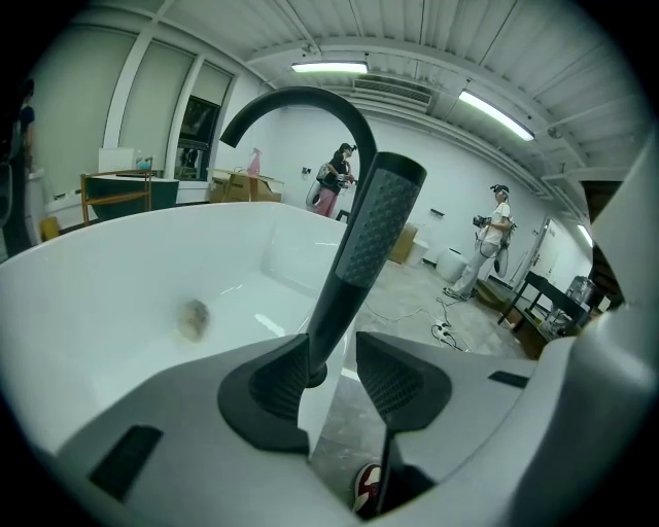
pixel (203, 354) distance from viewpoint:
422 mm.
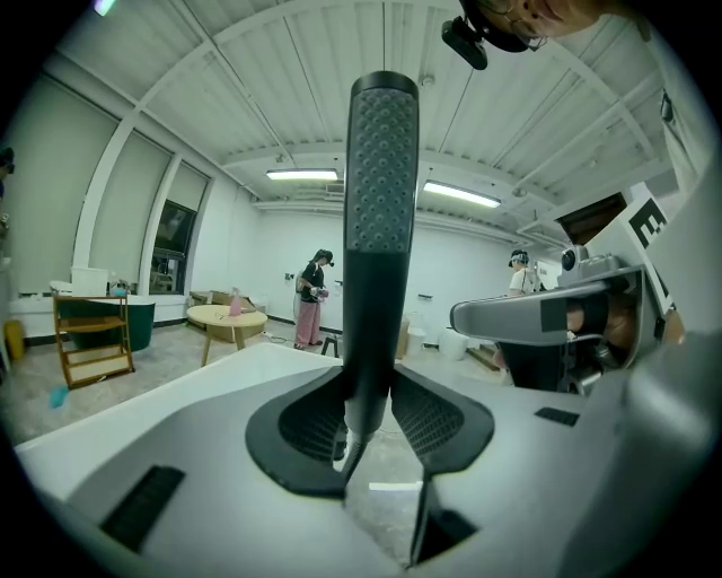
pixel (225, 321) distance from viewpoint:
879 mm.
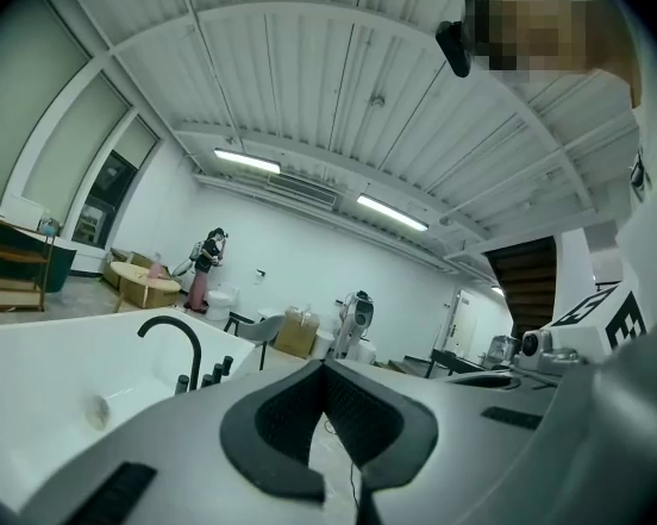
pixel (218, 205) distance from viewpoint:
3467 mm.
